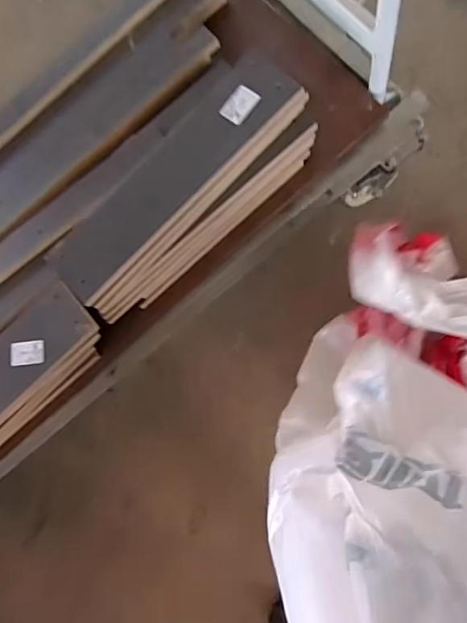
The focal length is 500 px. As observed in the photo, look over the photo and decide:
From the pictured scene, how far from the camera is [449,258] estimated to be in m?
0.88

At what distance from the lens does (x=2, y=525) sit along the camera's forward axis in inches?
49.94

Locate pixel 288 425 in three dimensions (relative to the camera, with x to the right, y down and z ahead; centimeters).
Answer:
(10.3, 21.3, 93.3)

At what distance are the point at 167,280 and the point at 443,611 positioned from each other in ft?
2.16

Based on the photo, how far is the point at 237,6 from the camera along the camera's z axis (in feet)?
3.22

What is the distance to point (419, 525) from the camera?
43.9 cm

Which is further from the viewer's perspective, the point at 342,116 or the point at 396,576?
the point at 342,116

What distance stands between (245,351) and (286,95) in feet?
1.95

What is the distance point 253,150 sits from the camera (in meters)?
0.82

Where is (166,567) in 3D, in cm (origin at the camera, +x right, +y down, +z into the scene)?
(-16.0, 60.8, 118.6)

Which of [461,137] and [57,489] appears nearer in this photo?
[461,137]

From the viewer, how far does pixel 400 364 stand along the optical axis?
787 millimetres

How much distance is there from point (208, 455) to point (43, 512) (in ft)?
1.52

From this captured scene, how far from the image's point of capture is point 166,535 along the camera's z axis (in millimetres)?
1188

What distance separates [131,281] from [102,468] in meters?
0.59

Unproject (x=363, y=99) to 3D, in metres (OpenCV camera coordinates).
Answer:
(0.237, -0.387, 0.910)

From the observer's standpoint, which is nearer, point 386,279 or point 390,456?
point 390,456

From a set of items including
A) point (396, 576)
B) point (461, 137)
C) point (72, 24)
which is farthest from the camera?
point (72, 24)

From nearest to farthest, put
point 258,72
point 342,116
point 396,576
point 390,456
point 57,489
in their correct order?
point 396,576 < point 390,456 < point 258,72 < point 342,116 < point 57,489

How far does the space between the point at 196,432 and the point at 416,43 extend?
1021 millimetres

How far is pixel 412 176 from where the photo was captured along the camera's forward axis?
109.4 centimetres

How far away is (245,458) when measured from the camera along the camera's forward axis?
3.878ft

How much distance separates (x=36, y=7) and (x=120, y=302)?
1122 millimetres
